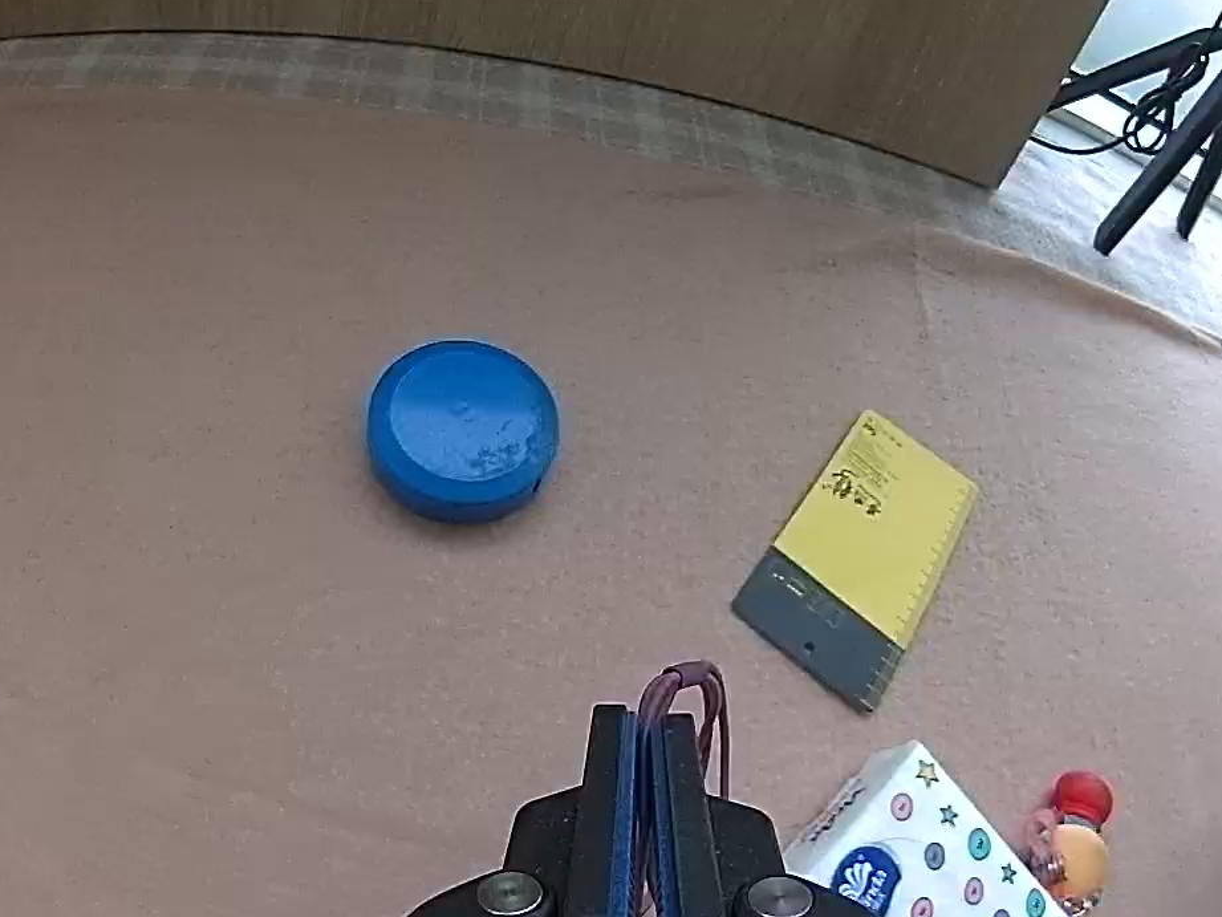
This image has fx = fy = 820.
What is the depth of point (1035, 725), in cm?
22.9
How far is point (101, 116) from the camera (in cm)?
22.5
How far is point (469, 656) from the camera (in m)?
0.188
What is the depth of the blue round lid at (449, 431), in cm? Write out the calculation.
Real span ≈ 4.9 cm
Endpoints: (366, 431), (557, 431)
Span in the image = 557 − 366 = 191 px
Depth = focal length × real span / span in the image = 820 × 4.9 / 191 = 21.0 cm
